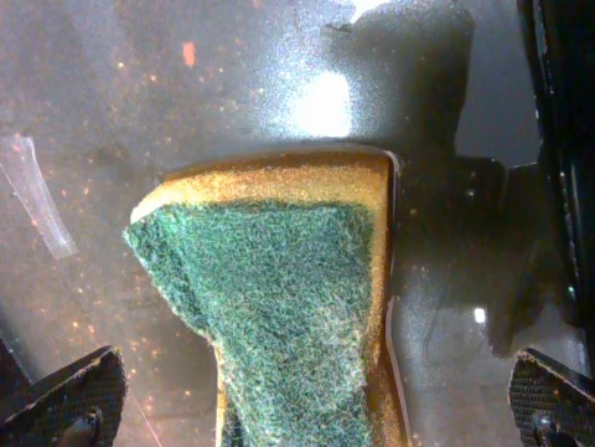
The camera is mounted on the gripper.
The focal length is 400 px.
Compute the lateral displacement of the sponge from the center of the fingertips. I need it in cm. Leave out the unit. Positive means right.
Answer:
-1.2
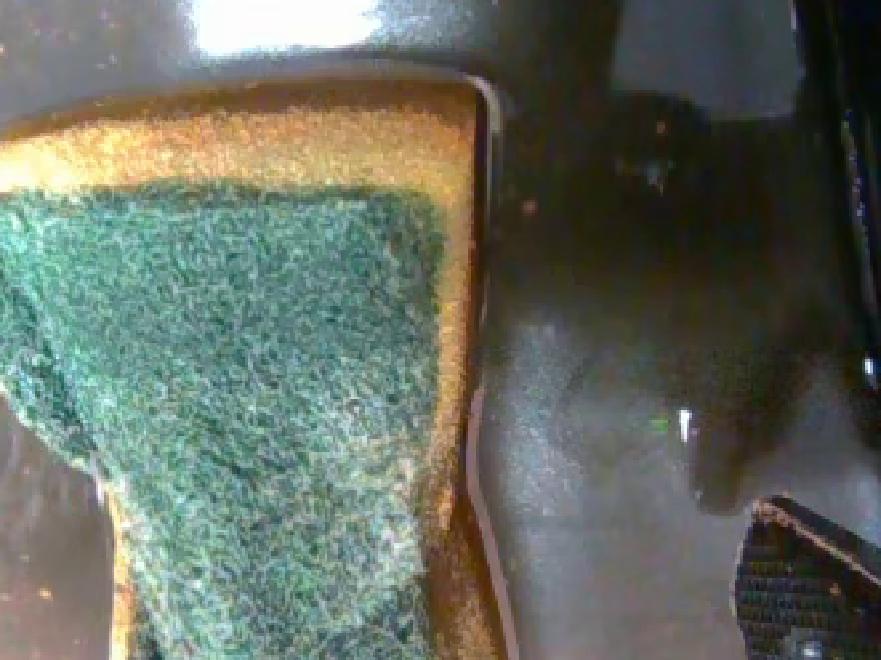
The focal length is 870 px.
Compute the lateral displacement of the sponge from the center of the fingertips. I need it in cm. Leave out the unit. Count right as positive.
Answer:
-1.2
